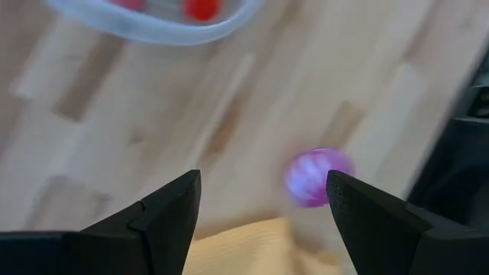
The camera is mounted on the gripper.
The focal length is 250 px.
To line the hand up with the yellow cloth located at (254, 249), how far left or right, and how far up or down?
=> Along its own axes, the gripper should go toward the yellow cloth located at (254, 249) by 0.4 centimetres to the left and 10.1 centimetres down.
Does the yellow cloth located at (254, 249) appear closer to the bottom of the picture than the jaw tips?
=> Yes.
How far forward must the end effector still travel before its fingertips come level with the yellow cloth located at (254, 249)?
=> Counting only the direction the gripper points, the yellow cloth located at (254, 249) is ahead of the jaw tips by 6.7 centimetres.
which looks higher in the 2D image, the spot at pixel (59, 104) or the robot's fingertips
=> The spot at pixel (59, 104) is higher in the 2D image.
